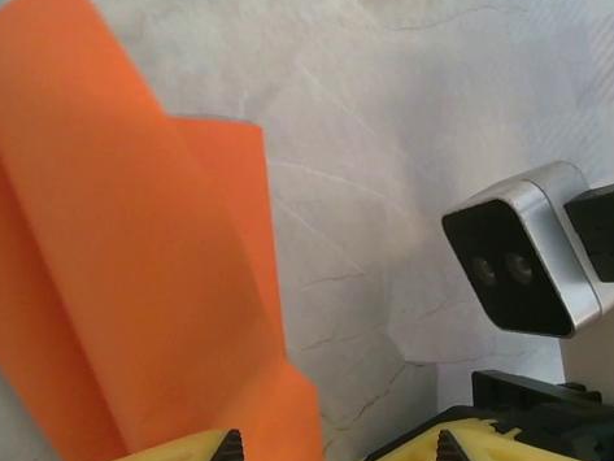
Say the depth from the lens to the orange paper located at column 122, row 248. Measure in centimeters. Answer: The z-distance from the camera to the orange paper located at column 122, row 248 is 9.5 centimeters.
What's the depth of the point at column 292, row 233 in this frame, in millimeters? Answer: The point at column 292, row 233 is at a depth of 136 millimeters.
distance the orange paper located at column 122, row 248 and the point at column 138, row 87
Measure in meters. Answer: Going straight from the orange paper located at column 122, row 248 to the point at column 138, row 87 covers 0.031 meters.
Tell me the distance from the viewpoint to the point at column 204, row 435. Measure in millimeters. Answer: The estimated depth of the point at column 204, row 435 from the camera is 84 millimeters.
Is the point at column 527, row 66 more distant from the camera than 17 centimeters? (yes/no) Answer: Yes
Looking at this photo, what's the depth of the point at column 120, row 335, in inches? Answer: The distance between the lens and the point at column 120, row 335 is 3.7 inches.
